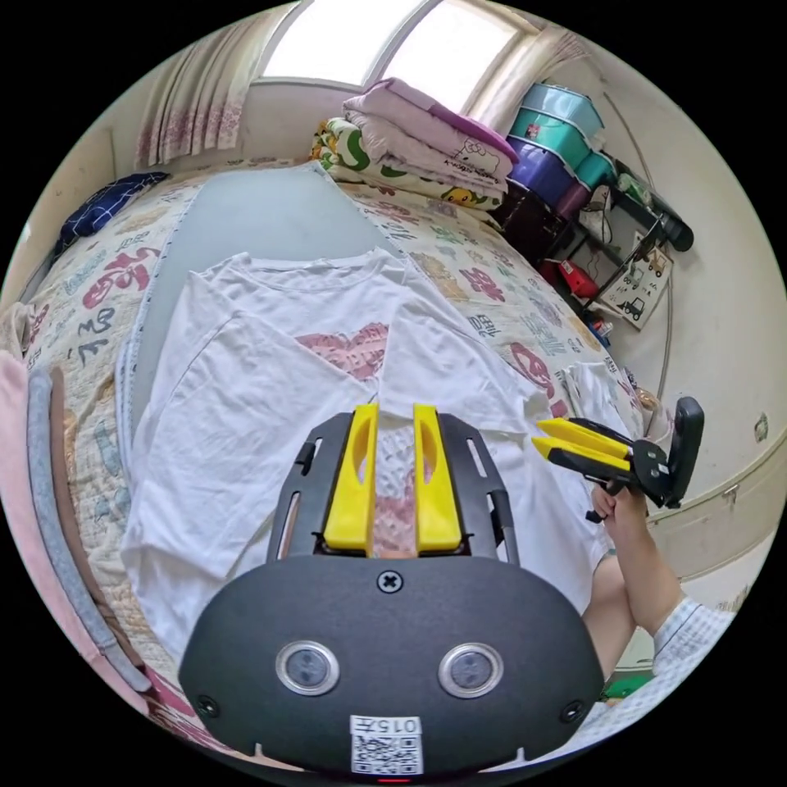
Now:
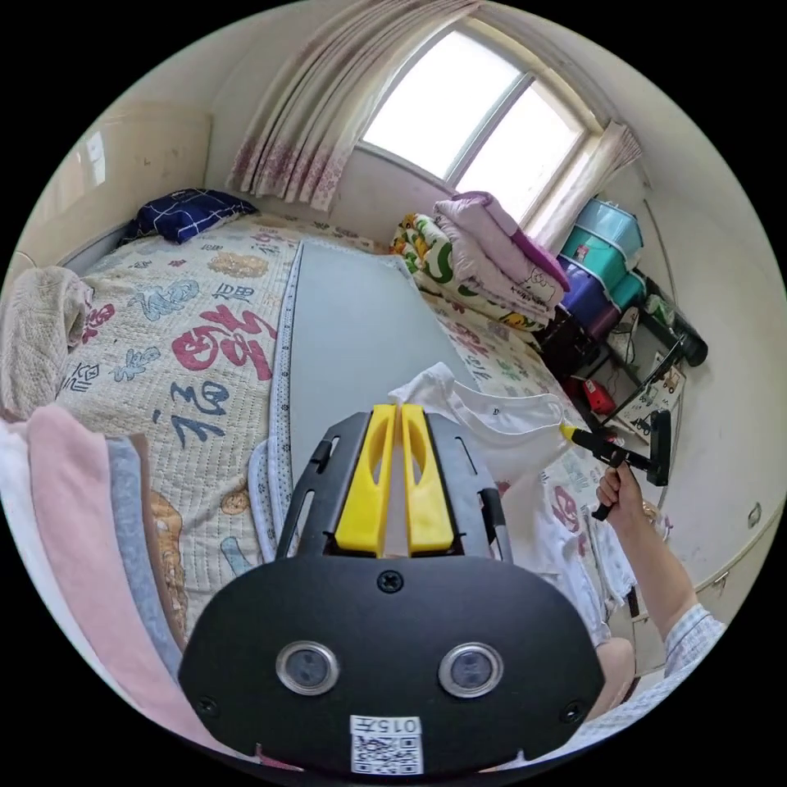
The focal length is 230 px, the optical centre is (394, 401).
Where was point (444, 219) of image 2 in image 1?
[353, 112]
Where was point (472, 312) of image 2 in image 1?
[405, 193]
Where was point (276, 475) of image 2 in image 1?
[131, 353]
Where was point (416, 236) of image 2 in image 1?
[328, 137]
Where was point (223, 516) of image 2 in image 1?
[99, 406]
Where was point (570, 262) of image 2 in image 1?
[522, 142]
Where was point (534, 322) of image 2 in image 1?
[484, 197]
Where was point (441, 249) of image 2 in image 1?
[349, 137]
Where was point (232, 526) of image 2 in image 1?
[103, 412]
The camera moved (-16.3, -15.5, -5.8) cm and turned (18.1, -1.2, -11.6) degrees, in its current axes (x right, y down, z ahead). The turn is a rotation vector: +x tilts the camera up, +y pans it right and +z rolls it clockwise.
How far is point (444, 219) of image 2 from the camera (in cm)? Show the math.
In image 1: (353, 112)
Lens distortion: too large to triangulate
Depth by eye ≈ 84.5 cm
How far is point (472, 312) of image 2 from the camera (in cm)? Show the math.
In image 1: (405, 193)
Lens distortion: too large to triangulate
Depth by eye ≈ 103.0 cm
